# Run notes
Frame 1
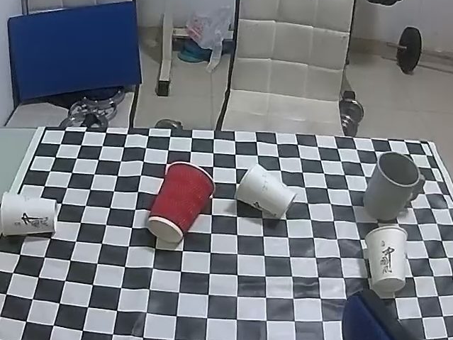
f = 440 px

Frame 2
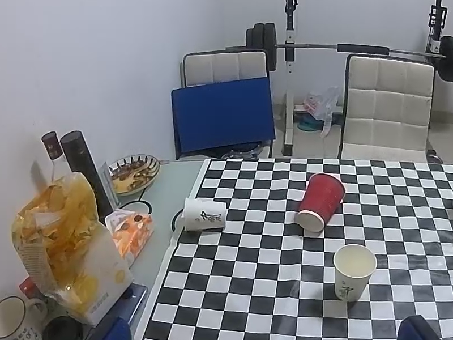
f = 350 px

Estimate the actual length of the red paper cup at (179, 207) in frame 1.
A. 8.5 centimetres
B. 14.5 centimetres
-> B
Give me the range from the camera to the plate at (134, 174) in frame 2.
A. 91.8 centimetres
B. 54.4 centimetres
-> A
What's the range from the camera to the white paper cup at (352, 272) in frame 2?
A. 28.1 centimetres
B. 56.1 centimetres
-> B
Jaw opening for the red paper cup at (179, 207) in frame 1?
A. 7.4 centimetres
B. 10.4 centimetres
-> A
